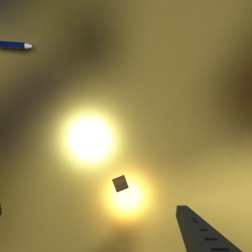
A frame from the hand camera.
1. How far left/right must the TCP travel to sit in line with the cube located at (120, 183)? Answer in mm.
right: 20 millimeters
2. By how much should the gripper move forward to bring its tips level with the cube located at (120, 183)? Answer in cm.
roughly 26.0 centimeters
